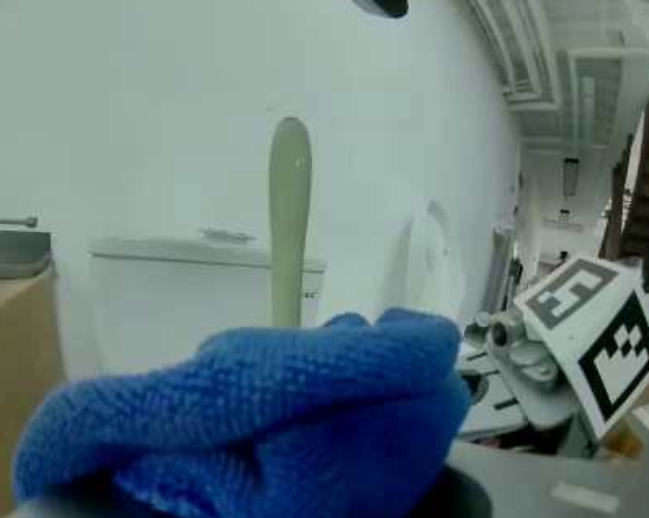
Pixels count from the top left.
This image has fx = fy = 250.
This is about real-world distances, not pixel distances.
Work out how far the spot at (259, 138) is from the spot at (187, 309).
17.5 inches
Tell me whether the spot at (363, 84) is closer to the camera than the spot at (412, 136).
yes
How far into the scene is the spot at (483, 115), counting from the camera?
60.0 inches
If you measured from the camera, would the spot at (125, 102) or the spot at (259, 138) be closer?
the spot at (125, 102)
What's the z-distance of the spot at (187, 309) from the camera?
11.6 inches
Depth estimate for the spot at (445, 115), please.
44.9 inches
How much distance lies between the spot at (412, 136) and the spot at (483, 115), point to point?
43.0 inches
